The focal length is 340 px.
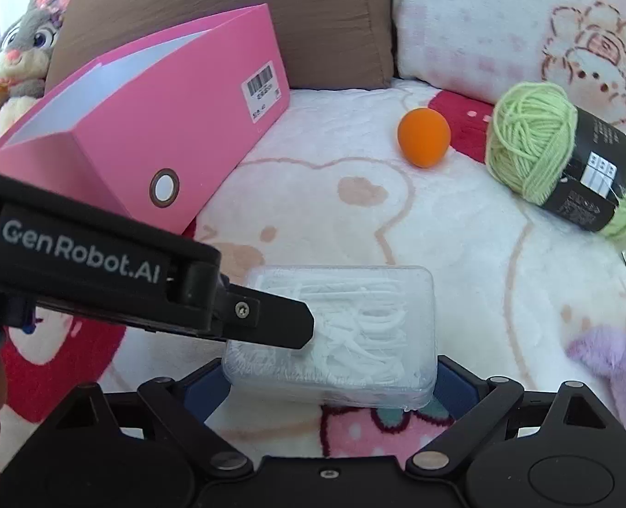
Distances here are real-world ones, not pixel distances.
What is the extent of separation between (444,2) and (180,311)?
0.33m

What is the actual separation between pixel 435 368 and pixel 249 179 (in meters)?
0.20

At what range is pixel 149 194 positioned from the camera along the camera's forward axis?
0.637 ft

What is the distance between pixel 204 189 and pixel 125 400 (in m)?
0.18

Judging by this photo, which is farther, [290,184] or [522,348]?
[290,184]

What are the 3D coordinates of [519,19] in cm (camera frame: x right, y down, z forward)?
(17.2, -20.9, 20.3)

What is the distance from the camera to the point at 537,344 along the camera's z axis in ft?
0.45

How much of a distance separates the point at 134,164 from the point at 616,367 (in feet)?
0.89

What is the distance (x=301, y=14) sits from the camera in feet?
0.90

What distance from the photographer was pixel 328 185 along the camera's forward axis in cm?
23.4

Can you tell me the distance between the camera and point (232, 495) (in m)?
0.04

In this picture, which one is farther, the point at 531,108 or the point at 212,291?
the point at 531,108

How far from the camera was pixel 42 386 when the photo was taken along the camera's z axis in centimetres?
16.3

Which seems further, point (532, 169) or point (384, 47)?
point (384, 47)

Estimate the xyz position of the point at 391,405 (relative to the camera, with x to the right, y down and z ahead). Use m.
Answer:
(0.028, 0.055, 0.114)

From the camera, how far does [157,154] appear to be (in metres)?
0.19

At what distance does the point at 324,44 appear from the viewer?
0.30 m

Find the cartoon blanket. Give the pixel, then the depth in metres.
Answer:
(331,195), 0.227 metres
